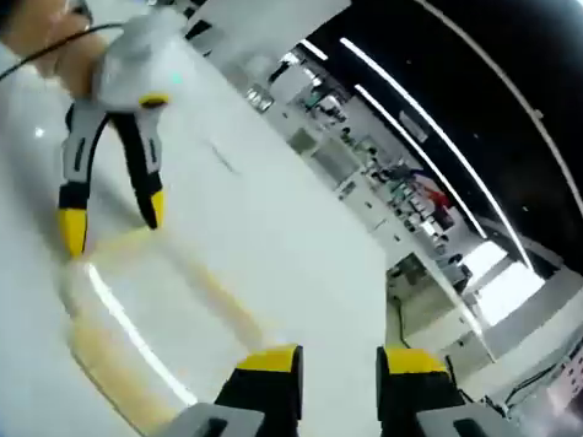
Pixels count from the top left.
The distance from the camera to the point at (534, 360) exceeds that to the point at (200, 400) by 6 feet.
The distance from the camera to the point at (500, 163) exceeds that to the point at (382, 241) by 2 feet.
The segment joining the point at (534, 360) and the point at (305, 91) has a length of 16 feet.
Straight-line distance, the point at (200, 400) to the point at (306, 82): 9 feet.
